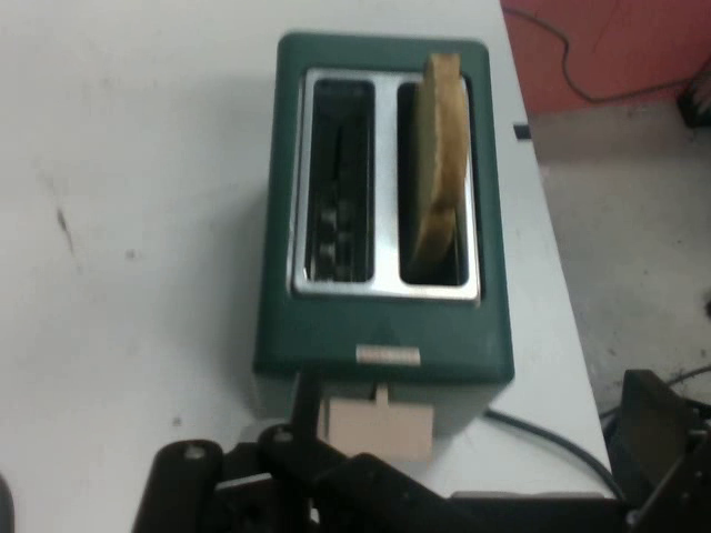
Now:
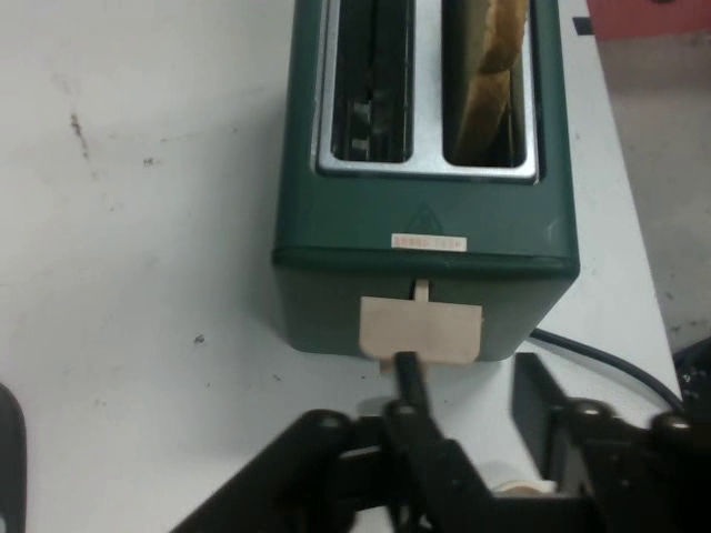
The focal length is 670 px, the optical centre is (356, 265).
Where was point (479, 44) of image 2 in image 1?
[427, 189]
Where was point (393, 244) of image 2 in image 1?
[358, 356]
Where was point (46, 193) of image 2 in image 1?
[34, 285]
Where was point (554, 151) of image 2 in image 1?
[491, 273]
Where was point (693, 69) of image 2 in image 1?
[629, 139]
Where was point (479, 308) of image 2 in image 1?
[431, 407]
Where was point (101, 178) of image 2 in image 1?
[87, 270]
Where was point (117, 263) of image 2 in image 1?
[101, 351]
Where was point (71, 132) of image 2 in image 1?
[57, 228]
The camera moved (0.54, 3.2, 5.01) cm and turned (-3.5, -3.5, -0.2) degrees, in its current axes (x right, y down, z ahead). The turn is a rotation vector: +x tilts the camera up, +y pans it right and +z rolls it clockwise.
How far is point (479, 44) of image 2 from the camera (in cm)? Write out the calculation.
Match in image 1: (427, 189)
Lens distortion: small
Corrected for the turn = (427, 189) rotated by (3.5, 3.5, 0.2) degrees = (470, 147)
Disparity in y = 147 - 44 = 103 px
Pixels from centre = 147 - 265 = -118 px
Depth = (focal length × move down - pixels from centre × move ahead) / disparity = (670 × 3.2 - (-118) × 5.01) / 103 = (2144 - (-591.18)) / 103 = 2735.18 / 103 = 26.6 cm
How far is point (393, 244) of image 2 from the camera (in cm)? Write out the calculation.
Match in image 1: (358, 356)
Lens distortion: small
Corrected for the turn = (358, 356) rotated by (3.5, 3.5, 0.2) degrees = (399, 315)
Disparity in y = 315 - 244 = 71 px
Pixels from centre = 315 - 265 = 50 px
Depth = (focal length × move down - pixels from centre × move ahead) / disparity = (670 × 3.2 - 50 × 5.01) / 71 = (2144 - 250.5) / 71 = 1893.5 / 71 = 26.7 cm
